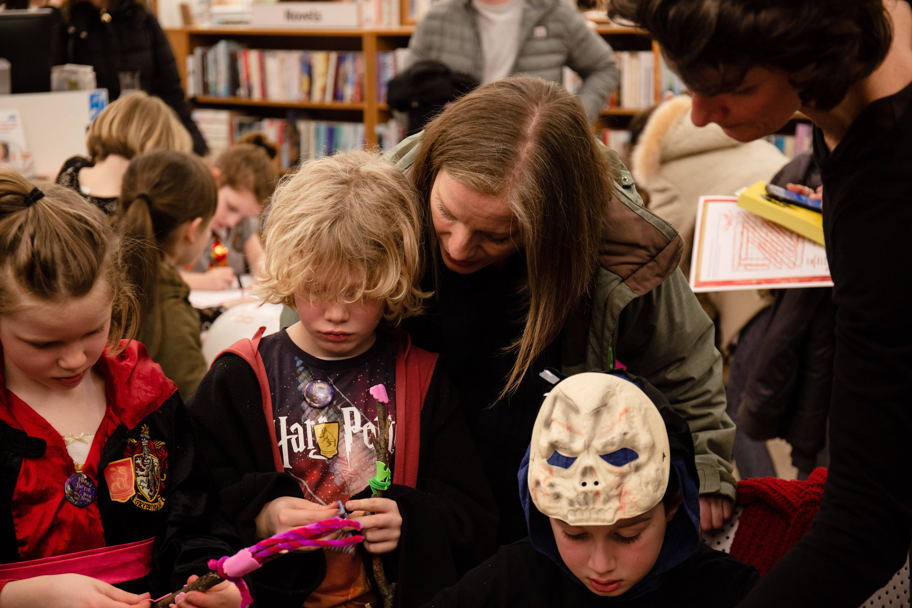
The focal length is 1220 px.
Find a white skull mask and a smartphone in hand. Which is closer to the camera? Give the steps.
White skull mask: at (597, 451), depth ≈ 148.7 cm
Smartphone in hand: at (793, 198), depth ≈ 222.0 cm
Compare the depths: 148.7 < 222.0
Closer: white skull mask
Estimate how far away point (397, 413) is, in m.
1.71
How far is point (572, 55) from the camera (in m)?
3.22
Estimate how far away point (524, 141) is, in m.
1.67
